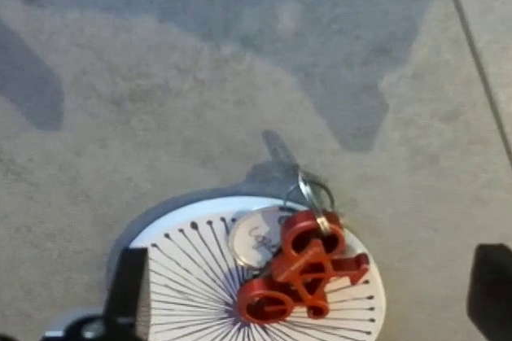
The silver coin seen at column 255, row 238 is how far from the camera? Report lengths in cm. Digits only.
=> 20.5
